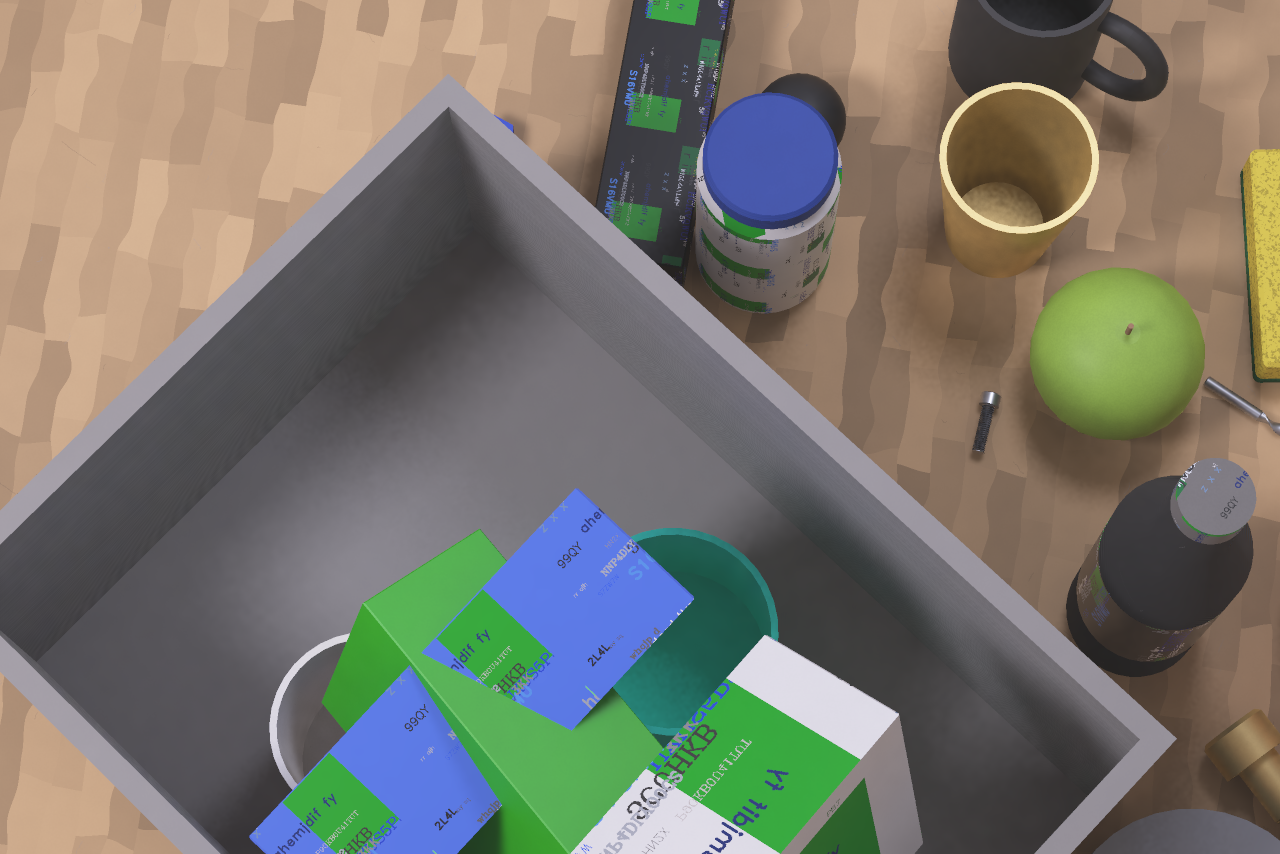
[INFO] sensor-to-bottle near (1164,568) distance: 1.27 m
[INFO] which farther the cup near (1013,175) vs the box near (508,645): the cup
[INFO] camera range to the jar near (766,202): 1.34 m
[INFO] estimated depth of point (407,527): 1.45 m
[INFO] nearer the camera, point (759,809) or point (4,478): point (759,809)
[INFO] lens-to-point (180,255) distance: 1.48 m
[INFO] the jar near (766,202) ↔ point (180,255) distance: 0.30 m
